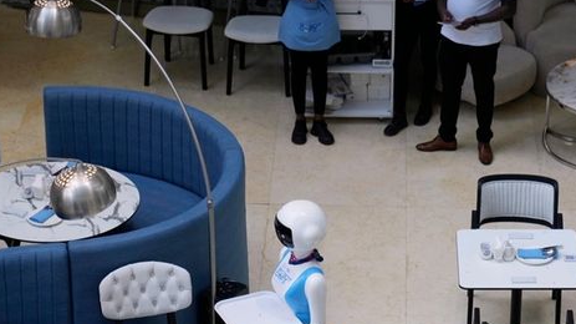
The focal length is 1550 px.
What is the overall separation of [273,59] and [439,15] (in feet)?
7.59

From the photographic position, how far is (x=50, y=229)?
9199mm

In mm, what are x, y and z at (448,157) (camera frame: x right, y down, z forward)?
(1196, -33, 11575)

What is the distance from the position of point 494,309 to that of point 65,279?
279cm

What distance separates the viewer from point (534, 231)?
9.26 meters

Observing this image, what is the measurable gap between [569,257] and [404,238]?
5.78 feet

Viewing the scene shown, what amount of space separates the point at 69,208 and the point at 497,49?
15.9 ft

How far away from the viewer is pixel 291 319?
25.5ft

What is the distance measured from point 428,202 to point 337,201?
64cm

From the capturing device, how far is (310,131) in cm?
1201

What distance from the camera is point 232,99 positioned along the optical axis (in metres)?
12.6

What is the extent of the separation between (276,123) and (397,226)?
72.4 inches

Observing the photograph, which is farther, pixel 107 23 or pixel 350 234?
pixel 107 23

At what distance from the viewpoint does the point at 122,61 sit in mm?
13200

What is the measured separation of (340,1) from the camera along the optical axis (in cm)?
1161

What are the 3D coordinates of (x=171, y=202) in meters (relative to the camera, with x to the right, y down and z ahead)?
(-0.77, 0.27, 10.20)

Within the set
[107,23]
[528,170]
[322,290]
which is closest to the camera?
[322,290]

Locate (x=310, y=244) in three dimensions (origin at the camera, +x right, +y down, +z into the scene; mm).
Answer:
(111, 409, 7673)

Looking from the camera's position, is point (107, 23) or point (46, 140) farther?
point (107, 23)

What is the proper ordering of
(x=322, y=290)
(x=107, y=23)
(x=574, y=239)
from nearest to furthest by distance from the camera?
(x=322, y=290)
(x=574, y=239)
(x=107, y=23)

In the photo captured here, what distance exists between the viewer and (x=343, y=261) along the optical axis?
10.3 meters

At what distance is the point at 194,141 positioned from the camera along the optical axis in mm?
9183
